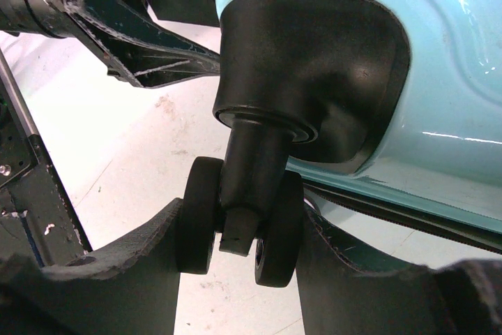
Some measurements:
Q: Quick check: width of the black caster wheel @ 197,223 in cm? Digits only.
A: 1.5
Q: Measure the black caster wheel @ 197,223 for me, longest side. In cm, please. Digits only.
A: 4.8
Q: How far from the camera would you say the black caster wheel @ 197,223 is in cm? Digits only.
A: 11.6
